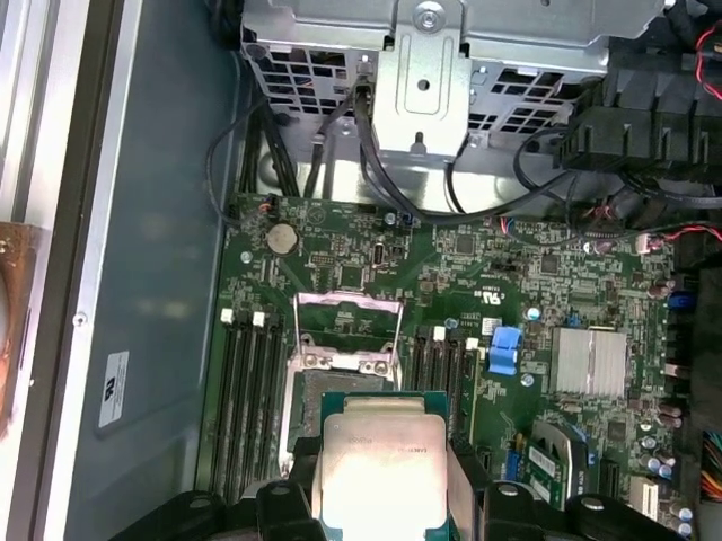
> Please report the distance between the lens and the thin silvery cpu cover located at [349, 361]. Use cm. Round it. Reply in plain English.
The scene depth at the thin silvery cpu cover located at [349, 361] is 29 centimetres.
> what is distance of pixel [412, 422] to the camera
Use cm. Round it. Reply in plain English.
The distance from the camera to pixel [412, 422] is 15 centimetres.
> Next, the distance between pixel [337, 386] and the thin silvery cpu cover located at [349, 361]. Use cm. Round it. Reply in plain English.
A straight line from pixel [337, 386] to the thin silvery cpu cover located at [349, 361] would be 2 centimetres long.
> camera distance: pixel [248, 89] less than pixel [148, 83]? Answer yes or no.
no
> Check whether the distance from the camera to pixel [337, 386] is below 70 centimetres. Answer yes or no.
yes
